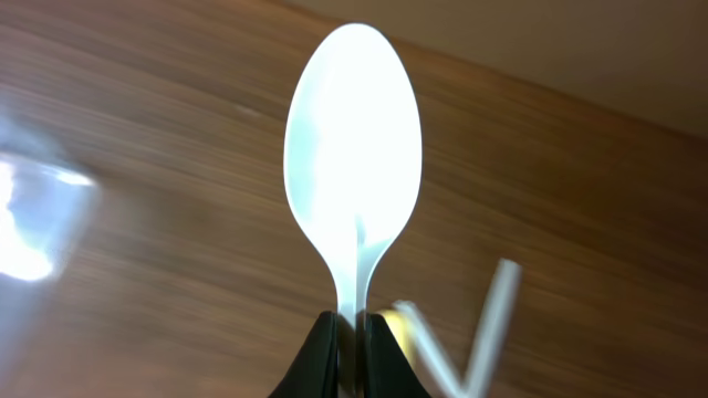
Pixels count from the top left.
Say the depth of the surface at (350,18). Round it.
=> 30 centimeters
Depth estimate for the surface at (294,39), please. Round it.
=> 30 centimeters
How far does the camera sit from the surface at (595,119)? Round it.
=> 32 centimeters
